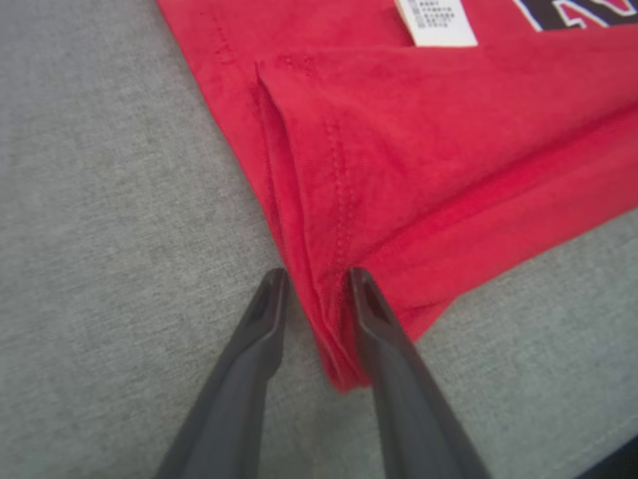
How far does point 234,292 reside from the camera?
102 millimetres

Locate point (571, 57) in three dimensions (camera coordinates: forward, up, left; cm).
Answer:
(12.5, 7.3, -10.1)

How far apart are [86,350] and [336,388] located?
74 millimetres

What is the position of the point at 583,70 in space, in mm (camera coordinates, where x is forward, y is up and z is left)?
(124, 67, -104)

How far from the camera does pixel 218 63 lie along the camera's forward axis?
119 mm

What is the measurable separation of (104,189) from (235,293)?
0.054 meters

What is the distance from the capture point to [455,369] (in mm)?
101

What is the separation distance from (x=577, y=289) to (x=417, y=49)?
10.5 cm

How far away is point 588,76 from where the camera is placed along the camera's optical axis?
0.123 metres

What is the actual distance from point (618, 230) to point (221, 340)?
0.152 m

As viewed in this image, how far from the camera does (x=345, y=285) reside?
0.319 feet

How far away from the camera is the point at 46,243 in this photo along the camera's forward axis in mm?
99

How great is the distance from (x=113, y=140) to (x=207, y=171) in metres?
0.034

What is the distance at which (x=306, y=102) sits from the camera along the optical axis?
10.8 centimetres

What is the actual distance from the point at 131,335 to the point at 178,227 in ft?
0.116

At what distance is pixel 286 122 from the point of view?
0.342ft

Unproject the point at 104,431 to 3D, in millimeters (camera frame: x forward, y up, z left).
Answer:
(88, -54, 60)

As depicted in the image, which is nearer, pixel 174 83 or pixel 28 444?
pixel 28 444

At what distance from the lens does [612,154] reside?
120 millimetres

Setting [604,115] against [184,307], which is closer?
[184,307]
